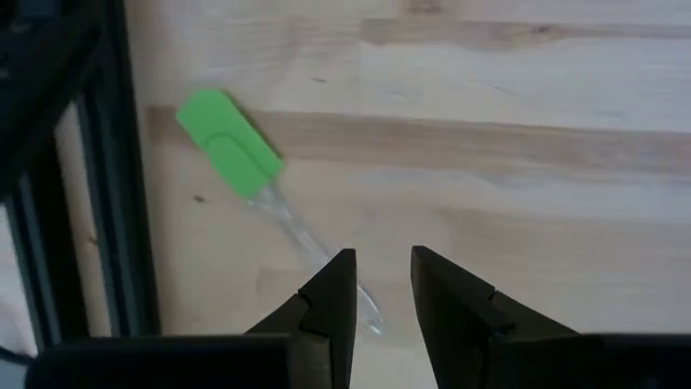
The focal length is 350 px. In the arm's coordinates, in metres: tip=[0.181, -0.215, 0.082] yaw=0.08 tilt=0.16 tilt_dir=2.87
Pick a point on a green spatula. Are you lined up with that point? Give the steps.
Green spatula: pixel (230, 159)
Going straight down, the gripper lands at: (391, 182)
Error right in the image ≈ -0.098 m
Error up in the image ≈ 0.012 m
Image right, in the arm's axes = (cos(yaw), sin(yaw)) = (cos(0.08), sin(0.08)) = (0.997, 0.080)
Image up, in the arm's axes = (-sin(yaw), cos(yaw)) = (-0.080, 0.997)
Move = error right × image right + error up × image up = -0.098 × (0.997, 0.080) + 0.012 × (-0.080, 0.997) = (-0.099, 0.004) m
Target = tip + move = (0.181, -0.215) + (-0.099, 0.004) = (0.082, -0.211) m
Length of the move = √((-0.099)² + 0.004²) = 0.099 m
Lined up (within 0.02 m)? 0.099 ≥ 0.02, so no
